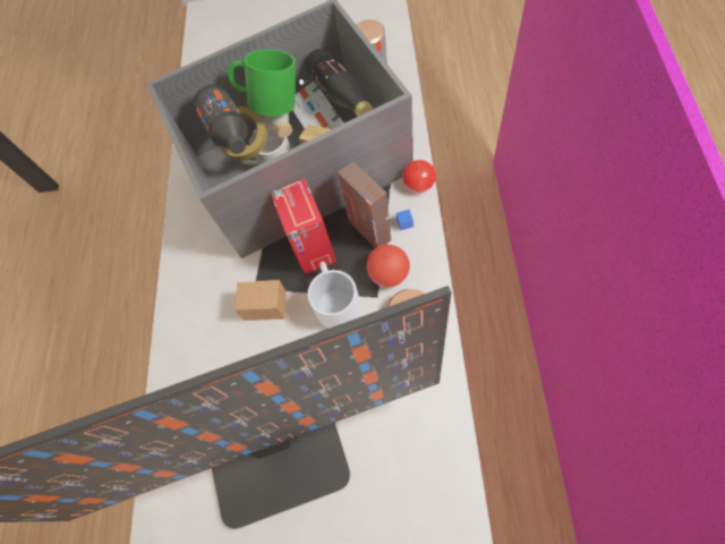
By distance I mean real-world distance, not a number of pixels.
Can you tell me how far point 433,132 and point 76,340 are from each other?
168.1 centimetres

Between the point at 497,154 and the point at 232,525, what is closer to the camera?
the point at 232,525

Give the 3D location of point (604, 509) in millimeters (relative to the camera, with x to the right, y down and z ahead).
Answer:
(602, 591, 1299)

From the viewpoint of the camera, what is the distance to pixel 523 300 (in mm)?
1896

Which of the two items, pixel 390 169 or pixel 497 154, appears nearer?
pixel 390 169

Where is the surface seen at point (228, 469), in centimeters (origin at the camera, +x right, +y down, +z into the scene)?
(-22.4, 32.9, 87.0)

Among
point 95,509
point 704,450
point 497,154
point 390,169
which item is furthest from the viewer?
point 497,154

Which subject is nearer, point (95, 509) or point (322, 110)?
point (95, 509)

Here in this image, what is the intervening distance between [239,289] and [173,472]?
34.7 cm

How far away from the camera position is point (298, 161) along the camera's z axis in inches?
35.18

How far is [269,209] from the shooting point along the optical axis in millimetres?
961

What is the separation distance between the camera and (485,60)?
2410 millimetres

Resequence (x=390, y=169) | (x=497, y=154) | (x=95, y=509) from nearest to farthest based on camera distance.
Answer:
(x=95, y=509) → (x=390, y=169) → (x=497, y=154)

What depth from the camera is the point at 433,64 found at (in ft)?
7.99

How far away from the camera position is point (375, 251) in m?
0.95

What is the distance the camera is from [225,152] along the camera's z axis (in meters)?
1.02

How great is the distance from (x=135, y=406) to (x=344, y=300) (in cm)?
56.1

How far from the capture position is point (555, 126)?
1349 mm

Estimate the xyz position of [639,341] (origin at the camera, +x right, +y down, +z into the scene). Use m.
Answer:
(0.533, 0.134, 1.005)

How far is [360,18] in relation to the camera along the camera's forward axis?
1.31 m

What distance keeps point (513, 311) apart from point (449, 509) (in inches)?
46.06

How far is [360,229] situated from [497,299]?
103.7cm

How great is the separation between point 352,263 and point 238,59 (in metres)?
0.46
